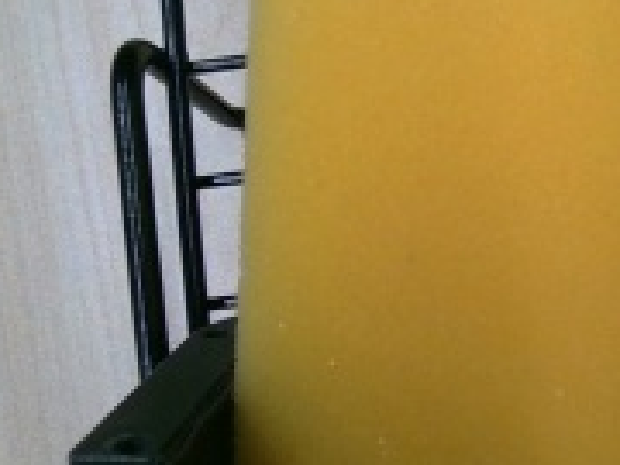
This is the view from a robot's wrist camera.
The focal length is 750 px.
Q: At which pixel can you see a sponge, and how far away, in cm?
A: (576, 315), 6 cm
